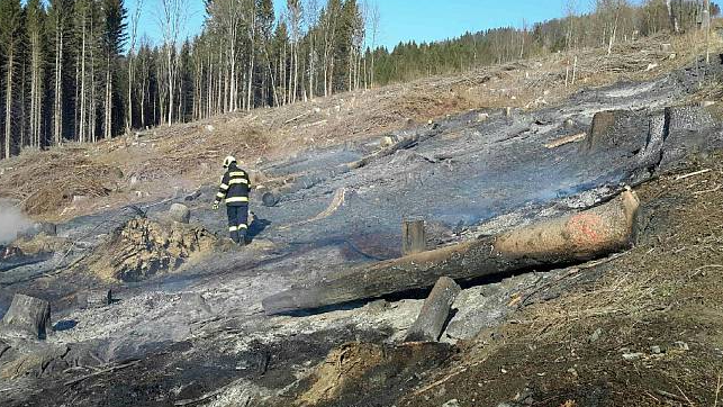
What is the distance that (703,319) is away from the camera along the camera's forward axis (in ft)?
15.9

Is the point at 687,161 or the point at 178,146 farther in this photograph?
the point at 178,146

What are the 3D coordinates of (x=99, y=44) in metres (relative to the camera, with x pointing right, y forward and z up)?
(-18.81, 48.75, 11.42)

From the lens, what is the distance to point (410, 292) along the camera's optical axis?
720cm

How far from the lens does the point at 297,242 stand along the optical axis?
1210cm

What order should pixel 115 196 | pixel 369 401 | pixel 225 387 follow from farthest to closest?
pixel 115 196 > pixel 225 387 > pixel 369 401

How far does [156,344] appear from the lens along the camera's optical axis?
8001 mm

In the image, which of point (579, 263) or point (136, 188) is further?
point (136, 188)

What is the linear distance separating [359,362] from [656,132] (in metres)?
7.70

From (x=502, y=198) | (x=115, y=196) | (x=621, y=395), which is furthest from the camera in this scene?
(x=115, y=196)

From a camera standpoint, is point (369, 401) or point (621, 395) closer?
point (621, 395)

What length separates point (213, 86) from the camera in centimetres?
6418

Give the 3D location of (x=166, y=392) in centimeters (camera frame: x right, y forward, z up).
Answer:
(-186, 642, -181)

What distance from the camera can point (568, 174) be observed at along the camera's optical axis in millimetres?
12338

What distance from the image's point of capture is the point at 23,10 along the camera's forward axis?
46.9m

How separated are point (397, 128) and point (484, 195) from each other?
9239 millimetres

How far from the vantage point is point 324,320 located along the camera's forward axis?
7.48 m

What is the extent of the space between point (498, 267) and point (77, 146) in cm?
2799

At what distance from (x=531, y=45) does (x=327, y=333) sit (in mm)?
57089

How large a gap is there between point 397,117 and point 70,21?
117 feet

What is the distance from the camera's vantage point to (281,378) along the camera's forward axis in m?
5.92

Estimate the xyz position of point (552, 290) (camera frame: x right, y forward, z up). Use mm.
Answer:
(1754, 6183, -800)

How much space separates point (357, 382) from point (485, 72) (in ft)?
77.1
